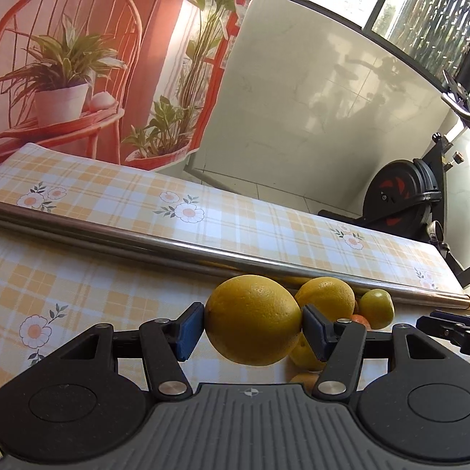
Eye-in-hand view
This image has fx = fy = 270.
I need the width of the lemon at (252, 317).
The real width of the lemon at (252, 317) is roughly 4.8 cm.
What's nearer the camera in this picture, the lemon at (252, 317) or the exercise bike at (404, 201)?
Weighing the lemon at (252, 317) against the exercise bike at (404, 201) for camera distance, the nearer is the lemon.
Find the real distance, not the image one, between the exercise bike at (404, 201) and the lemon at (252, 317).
In the real scene, the exercise bike at (404, 201) and the lemon at (252, 317) are separated by 121.9 cm, point to point.
